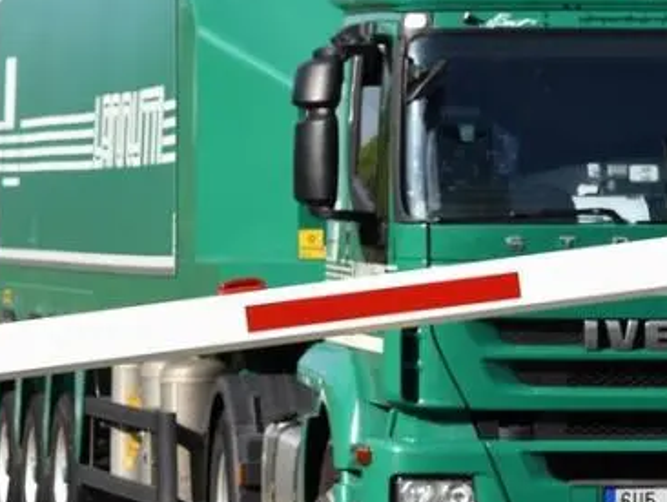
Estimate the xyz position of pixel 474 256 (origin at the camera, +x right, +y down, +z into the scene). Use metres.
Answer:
(0.55, 0.02, 13.76)

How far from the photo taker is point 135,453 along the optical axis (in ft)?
61.2

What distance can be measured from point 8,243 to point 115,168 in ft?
14.4

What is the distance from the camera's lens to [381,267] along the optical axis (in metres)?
14.1

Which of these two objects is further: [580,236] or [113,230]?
[113,230]

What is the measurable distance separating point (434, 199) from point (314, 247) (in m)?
2.22

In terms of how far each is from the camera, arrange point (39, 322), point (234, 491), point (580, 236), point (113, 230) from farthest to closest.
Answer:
point (113, 230), point (234, 491), point (580, 236), point (39, 322)

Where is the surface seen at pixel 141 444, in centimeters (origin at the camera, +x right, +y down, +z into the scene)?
(-101, 102, 1851)

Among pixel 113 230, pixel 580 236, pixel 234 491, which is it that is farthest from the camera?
pixel 113 230

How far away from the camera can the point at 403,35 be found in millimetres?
14100

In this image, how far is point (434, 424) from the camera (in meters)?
14.1

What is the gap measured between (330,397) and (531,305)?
22.7 ft

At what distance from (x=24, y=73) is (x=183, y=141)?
5.78 meters

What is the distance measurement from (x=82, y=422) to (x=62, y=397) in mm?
766

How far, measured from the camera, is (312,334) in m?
7.67

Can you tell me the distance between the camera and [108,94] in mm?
19744

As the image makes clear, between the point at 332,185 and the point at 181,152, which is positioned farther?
the point at 181,152

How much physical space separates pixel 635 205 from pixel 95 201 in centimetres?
678

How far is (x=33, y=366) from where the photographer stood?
739cm

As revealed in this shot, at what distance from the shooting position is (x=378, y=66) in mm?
14267

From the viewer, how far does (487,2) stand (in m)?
14.1

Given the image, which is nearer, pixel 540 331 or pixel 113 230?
pixel 540 331

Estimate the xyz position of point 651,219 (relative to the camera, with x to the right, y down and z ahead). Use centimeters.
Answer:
(125, -12, 1388)
